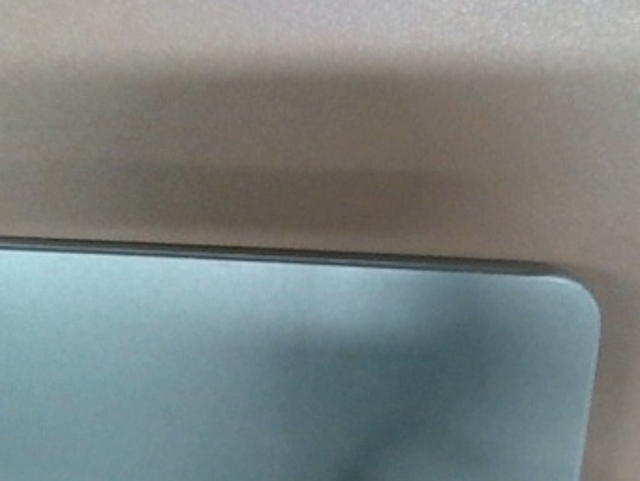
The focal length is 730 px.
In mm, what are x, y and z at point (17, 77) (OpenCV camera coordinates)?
(-58, -31, 148)

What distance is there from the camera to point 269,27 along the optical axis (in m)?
0.14

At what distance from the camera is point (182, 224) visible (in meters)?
0.15

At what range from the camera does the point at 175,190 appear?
0.487ft

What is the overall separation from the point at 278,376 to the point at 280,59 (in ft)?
0.20

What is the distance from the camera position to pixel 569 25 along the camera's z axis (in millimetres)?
130

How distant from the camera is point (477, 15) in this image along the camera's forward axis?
13.3 centimetres

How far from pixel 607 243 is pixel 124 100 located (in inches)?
3.81

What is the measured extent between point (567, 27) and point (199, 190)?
7.5 centimetres

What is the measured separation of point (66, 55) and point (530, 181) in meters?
0.09

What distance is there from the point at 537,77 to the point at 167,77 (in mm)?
69

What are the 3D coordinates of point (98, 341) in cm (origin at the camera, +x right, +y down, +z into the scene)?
(-4.5, 2.1, 15.0)

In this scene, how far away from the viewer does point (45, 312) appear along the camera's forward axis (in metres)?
0.15

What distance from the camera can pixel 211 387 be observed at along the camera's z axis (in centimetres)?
14.8

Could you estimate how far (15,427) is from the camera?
159 millimetres

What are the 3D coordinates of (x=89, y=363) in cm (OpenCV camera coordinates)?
(-4.8, 2.6, 15.2)

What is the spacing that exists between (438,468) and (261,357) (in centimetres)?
4.3

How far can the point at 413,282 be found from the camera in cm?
13.6
